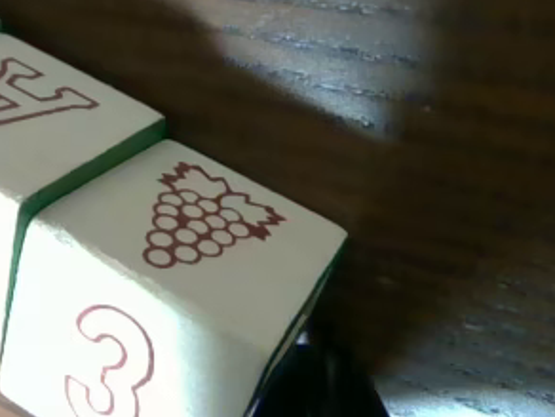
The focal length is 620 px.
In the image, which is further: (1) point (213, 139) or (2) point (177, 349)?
(1) point (213, 139)

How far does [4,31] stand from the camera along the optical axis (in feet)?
0.321

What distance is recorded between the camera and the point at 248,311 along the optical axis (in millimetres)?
67

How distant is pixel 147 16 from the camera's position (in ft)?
0.284

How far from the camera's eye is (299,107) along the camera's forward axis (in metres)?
0.083

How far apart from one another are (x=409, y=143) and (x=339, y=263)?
0.021 meters

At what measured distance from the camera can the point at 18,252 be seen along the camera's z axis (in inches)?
2.80

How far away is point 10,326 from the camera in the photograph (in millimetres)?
76

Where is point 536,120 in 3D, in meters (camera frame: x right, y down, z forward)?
(0.031, -0.010, 0.072)

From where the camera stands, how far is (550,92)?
2.75 inches

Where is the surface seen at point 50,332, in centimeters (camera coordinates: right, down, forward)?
(-2.6, 1.4, 7.4)

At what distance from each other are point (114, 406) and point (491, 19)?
2.47 inches

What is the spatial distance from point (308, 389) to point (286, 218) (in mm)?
22

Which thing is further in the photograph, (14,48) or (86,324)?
(14,48)

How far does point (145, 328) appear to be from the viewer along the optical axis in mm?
67

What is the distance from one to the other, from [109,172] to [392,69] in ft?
0.125

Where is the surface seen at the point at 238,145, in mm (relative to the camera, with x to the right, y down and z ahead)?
(-6, -9, 89)

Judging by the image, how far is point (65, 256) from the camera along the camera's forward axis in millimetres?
68

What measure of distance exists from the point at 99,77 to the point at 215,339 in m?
0.049

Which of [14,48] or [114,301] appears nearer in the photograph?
[114,301]

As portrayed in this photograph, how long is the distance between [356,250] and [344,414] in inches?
0.97
